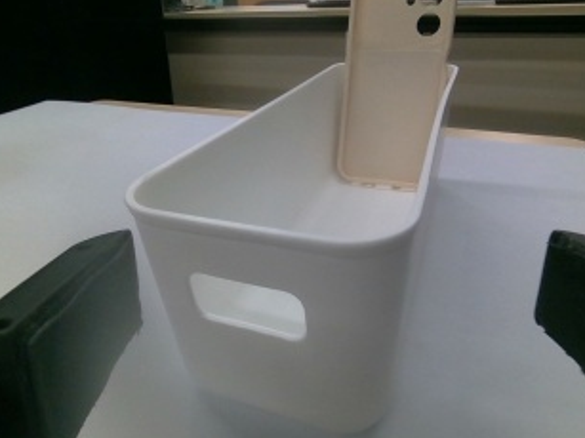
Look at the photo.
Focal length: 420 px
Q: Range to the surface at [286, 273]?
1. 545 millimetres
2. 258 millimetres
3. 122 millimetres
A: 3
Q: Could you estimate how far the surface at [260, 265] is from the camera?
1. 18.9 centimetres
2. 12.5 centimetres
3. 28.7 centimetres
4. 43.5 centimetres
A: 2
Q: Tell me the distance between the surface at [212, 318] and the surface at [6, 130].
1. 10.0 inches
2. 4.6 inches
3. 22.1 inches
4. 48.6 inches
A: 3
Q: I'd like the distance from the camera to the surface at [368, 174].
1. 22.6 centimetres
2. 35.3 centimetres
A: 2
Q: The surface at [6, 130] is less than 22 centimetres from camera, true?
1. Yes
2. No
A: 2
